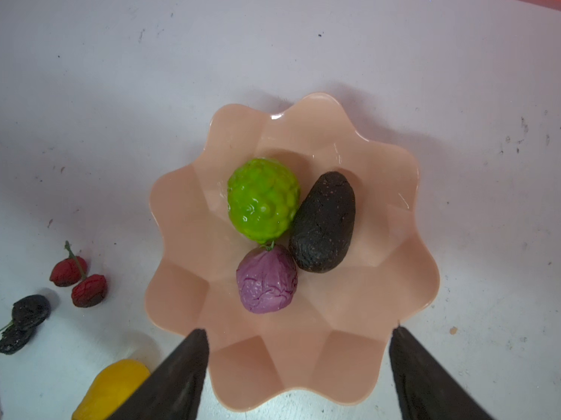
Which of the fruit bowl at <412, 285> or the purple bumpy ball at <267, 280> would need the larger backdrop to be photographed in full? The fruit bowl
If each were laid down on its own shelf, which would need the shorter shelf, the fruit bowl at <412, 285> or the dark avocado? The dark avocado
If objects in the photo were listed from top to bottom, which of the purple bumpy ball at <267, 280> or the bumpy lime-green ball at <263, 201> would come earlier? The bumpy lime-green ball
